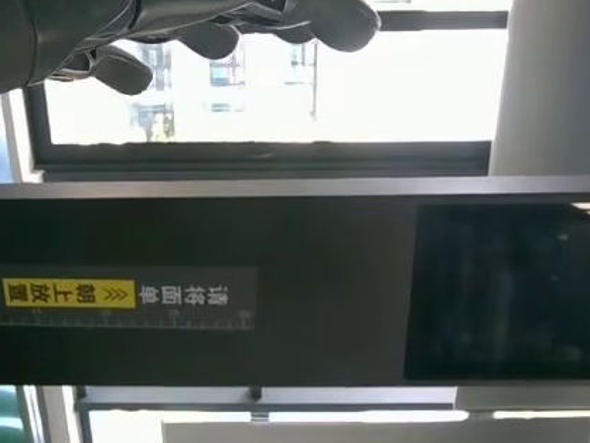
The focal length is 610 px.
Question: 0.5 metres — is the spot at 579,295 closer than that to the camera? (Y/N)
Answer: Y

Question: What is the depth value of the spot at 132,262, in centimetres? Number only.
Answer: 37.6

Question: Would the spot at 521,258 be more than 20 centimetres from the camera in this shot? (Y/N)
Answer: Y

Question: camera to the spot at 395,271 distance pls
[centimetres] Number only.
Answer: 38.5

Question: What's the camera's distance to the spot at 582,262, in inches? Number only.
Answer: 15.3

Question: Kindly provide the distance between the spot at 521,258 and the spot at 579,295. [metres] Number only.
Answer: 0.045

